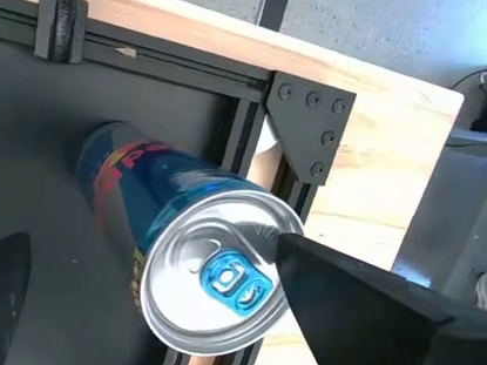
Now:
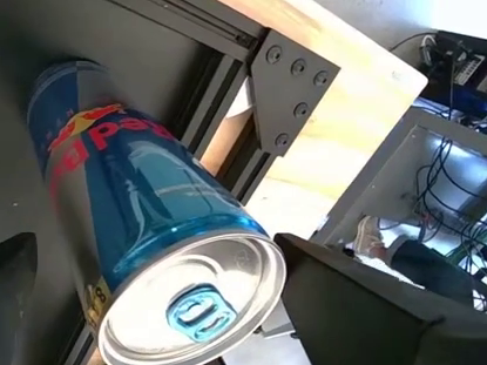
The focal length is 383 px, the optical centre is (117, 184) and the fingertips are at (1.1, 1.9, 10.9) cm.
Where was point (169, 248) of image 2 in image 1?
[183, 209]
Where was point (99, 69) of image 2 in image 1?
[130, 124]
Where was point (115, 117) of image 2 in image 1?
[141, 147]
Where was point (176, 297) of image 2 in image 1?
[205, 261]
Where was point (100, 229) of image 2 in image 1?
[133, 216]
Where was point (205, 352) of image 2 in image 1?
[254, 332]
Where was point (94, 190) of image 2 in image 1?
[127, 192]
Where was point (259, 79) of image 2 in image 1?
[278, 115]
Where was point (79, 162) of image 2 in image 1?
[114, 181]
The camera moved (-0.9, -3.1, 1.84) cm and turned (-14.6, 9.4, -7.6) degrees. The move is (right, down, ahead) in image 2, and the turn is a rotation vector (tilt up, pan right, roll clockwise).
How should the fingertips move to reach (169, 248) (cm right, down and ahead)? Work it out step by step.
In image 1: (183, 209)
Lens distortion: small
Corrected for the turn = (183, 209) rotated by (14.6, -9.4, 7.6) degrees = (122, 115)
Parallax in y = 115 − 248 = -133 px
Pixels from centre = 115 − 184 = -69 px
Depth = (focal length × move down − pixels from centre × move ahead) ÷ parallax = (383 × (-3.1) − (-69) × 1.84) ÷ (-133) = (-1187.3 − (-126.96)) ÷ (-133) = -1060.34 ÷ (-133) = 8.0 cm
Right of the camera = (x − centre x) × depth ÷ focal length = (169 − 117) × 8.0 ÷ 383 = 1.1 cm
Down from the camera = (y − centre y) × depth ÷ focal length = (248 − 184) × 8.0 ÷ 383 = 1.3 cm
From the fingertips = (right, down, depth) − fingertips = (1.1, 1.3, 8.0) − (1.1, 1.9, 10.9) = (0.0, -0.6, -2.9) cm
Would the fingertips close on that exact spot? maybe
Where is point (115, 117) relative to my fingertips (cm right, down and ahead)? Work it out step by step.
In image 1: (141, 147)
Lens distortion: small
Corrected for the turn = (141, 147) rotated by (14.6, -9.4, 7.6) degrees = (89, 43)
Parallax in y = 43 − 117 = -74 px
Pixels from centre = 43 − 184 = -141 px
Depth = (focal length × move down − pixels from centre × move ahead) ÷ parallax = (383 × (-3.1) − (-141) × 1.84) ÷ (-74) = (-1187.3 − (-259.44)) ÷ (-74) = -927.86 ÷ (-74) = 12.5 cm
Right of the camera = (x − centre x) × depth ÷ focal length = (115 − 117) × 12.5 ÷ 383 = -0.1 cm
Down from the camera = (y − centre y) × depth ÷ focal length = (117 − 184) × 12.5 ÷ 383 = -2.2 cm
From the fingertips = (right, down, depth) − fingertips = (-0.1, -2.2, 12.5) − (1.1, 1.9, 10.9) = (-1.2, -4.1, 1.6) cm
Would the fingertips close on that exact spot? no
